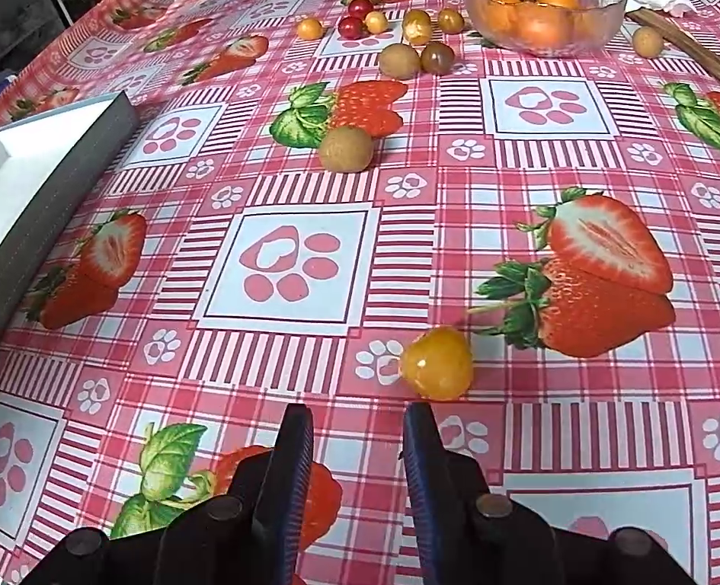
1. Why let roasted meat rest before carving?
Resting helps the meat keep more of its juices when it is cut.
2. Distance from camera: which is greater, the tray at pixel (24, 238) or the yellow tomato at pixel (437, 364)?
tray
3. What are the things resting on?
They are on a table covered with a pink, red and white patterned cloth.
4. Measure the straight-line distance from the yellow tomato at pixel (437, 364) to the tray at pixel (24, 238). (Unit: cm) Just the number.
25.2
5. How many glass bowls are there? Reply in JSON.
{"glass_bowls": 1}
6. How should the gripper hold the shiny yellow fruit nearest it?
Close slowly and grip it gently around its sides so its skin doesn't split.
